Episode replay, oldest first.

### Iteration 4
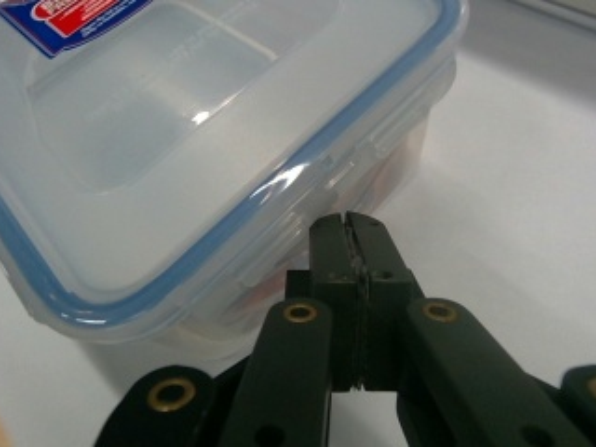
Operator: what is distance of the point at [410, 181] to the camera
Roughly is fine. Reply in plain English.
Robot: Maybe 157 mm.

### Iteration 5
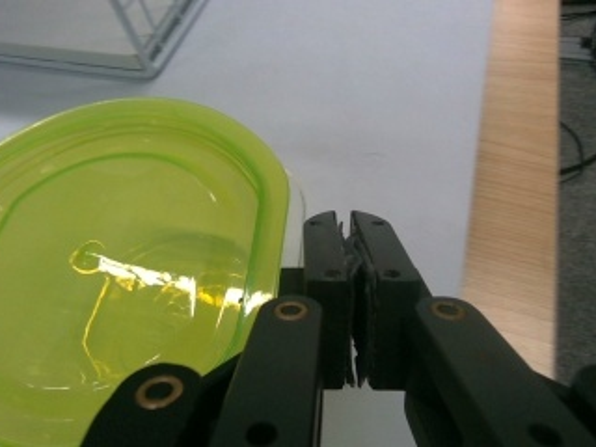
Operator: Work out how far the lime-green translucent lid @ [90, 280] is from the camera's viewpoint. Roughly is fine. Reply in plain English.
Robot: The lime-green translucent lid @ [90, 280] sits about 164 mm away.
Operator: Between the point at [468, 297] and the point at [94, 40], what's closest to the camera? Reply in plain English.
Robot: The point at [468, 297], I think.
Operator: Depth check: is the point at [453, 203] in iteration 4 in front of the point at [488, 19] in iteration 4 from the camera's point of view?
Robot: Yep

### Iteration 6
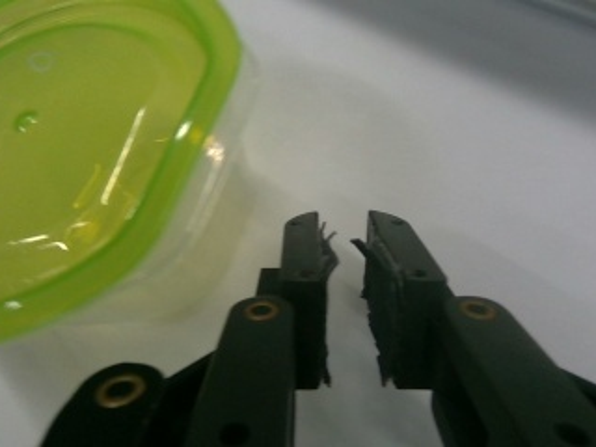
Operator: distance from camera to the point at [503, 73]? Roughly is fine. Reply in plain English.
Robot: I'd estimate 143 mm.
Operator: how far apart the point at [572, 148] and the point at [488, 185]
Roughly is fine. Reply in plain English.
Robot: Roughly 29 mm.

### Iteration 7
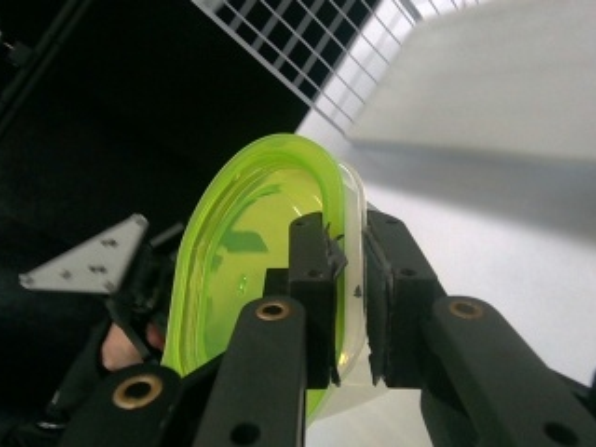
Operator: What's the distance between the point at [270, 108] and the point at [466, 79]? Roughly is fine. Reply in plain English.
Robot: Roughly 1022 mm in a straight line.
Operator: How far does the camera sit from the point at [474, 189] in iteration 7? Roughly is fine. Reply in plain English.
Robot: Looks like 278 mm.
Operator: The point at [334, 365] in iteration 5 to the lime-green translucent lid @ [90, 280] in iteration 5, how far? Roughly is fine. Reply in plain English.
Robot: About 125 mm.
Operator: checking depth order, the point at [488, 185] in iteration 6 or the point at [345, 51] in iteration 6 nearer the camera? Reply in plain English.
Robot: The point at [488, 185] in iteration 6 is in front.
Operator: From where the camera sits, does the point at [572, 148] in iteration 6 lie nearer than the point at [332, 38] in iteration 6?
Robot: Yep
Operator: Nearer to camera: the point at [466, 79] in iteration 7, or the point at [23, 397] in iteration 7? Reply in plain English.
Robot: It looks like the point at [466, 79] in iteration 7 is nearer.
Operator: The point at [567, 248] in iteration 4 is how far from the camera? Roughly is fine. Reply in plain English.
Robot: The depth is 135 mm.
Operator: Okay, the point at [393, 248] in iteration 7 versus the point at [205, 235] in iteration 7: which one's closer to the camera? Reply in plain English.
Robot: The point at [393, 248] in iteration 7, by the look of it.
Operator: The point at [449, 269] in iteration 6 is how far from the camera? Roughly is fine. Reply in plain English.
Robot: The depth is 120 mm.
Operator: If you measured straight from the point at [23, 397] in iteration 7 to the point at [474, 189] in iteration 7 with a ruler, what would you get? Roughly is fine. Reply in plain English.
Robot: 1342 mm or so.
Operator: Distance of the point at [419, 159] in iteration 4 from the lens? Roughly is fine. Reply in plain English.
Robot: About 161 mm from the camera.
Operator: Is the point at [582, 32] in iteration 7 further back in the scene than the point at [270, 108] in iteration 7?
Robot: Nope
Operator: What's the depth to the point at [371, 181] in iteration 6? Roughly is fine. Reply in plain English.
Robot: Estimated at 137 mm.
